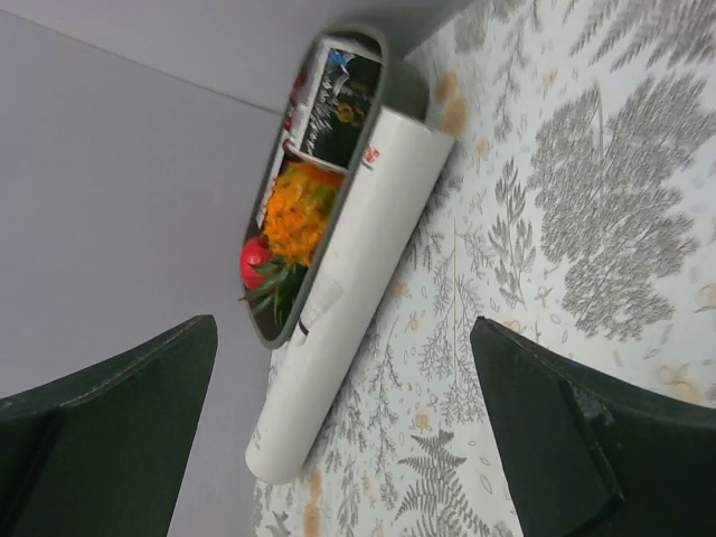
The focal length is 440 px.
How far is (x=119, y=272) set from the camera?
0.592 m

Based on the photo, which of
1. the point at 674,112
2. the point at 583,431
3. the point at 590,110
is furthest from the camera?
the point at 590,110

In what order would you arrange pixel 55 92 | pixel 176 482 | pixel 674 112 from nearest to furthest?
pixel 176 482, pixel 674 112, pixel 55 92

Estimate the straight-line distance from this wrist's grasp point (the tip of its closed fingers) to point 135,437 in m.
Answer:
0.074

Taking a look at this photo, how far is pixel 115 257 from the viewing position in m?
0.591

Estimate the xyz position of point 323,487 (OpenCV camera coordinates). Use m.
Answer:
(-0.026, 0.220, 0.449)

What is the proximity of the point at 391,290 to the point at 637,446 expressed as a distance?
0.339 m

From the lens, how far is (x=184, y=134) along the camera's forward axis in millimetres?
649

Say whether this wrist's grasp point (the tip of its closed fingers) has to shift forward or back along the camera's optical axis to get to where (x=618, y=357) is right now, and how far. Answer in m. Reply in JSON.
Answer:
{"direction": "forward", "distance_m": 0.071}

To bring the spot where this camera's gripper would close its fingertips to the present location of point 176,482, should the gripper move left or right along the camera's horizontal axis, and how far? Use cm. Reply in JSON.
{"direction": "left", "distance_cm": 4.5}

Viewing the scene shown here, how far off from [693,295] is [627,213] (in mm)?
54

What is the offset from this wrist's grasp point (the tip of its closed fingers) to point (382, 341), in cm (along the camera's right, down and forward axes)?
(3.2, 4.5, 25.4)

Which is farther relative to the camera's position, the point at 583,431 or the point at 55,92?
the point at 55,92

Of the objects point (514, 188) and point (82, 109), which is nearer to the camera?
point (514, 188)

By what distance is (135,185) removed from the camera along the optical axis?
2.008 ft

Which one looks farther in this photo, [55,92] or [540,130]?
[55,92]

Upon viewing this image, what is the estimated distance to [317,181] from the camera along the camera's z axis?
0.414 m

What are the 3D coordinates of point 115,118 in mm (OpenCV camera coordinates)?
(-325, -216, 606)

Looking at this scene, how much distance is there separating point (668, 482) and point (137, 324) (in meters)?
0.633

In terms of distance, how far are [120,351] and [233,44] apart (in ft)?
1.433

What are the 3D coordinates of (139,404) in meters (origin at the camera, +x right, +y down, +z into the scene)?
(-0.046, 0.029, 0.095)

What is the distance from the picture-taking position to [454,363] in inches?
12.58

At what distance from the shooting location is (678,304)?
20.2 cm

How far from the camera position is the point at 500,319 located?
0.290 m

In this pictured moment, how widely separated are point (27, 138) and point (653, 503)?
0.701 metres

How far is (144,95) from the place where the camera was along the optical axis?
0.627m

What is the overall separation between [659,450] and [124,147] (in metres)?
0.684
